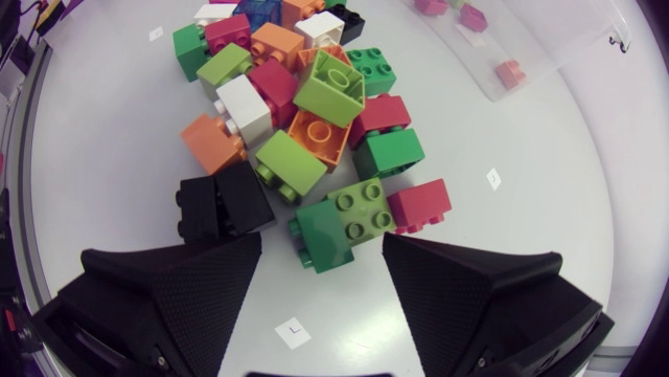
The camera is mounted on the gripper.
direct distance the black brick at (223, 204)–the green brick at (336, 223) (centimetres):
5.6
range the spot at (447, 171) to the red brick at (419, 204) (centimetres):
6.4
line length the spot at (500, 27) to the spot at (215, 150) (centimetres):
23.8
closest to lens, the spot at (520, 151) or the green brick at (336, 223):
green brick at (336, 223)
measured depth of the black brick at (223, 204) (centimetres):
10.9
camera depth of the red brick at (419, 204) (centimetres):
11.9
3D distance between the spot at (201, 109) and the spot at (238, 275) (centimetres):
11.9
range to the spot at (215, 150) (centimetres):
11.0
